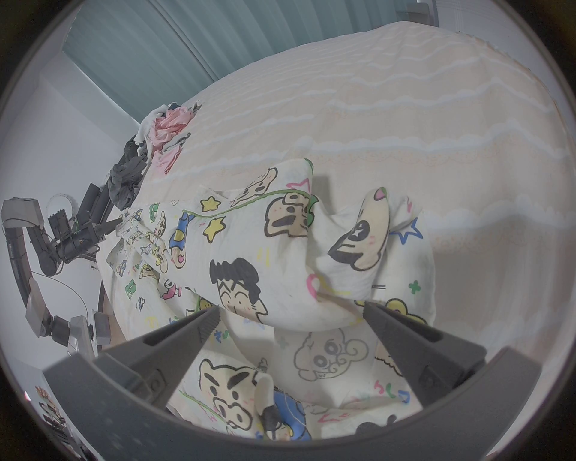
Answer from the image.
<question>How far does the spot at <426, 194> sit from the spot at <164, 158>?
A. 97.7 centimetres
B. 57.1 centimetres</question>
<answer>B</answer>
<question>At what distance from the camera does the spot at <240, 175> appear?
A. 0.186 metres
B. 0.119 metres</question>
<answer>A</answer>
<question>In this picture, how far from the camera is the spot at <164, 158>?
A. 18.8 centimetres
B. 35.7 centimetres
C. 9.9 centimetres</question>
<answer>B</answer>
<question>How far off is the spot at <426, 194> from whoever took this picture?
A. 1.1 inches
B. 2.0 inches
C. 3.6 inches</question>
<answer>C</answer>
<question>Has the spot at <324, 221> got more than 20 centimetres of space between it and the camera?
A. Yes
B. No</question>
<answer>B</answer>
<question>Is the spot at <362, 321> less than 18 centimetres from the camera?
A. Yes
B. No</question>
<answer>A</answer>
